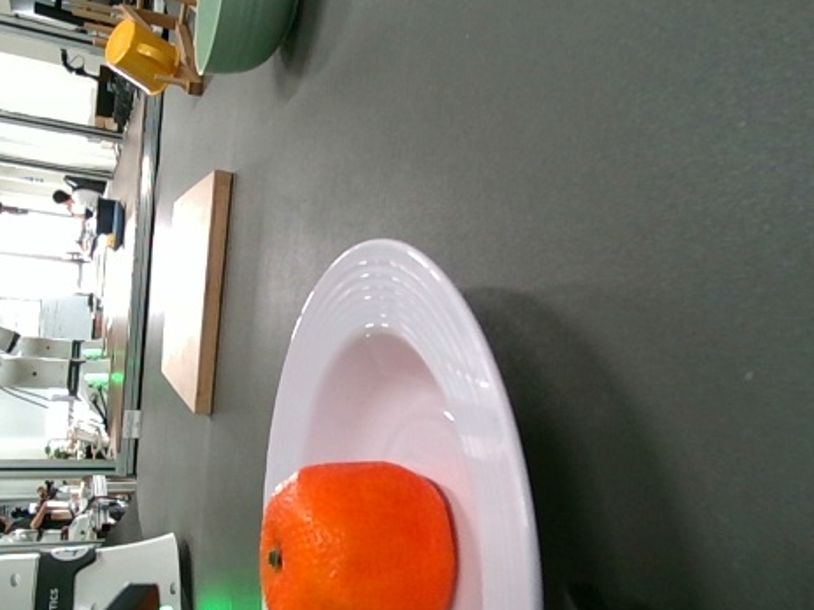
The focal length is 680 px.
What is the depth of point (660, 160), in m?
0.166
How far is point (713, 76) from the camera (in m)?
0.152
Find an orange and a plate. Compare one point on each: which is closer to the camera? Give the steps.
Orange: at (358, 560), depth ≈ 20.7 cm
Plate: at (390, 379), depth ≈ 26.4 cm
Depths: 20.7 < 26.4
Closer to the camera: orange
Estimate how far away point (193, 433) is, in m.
0.758
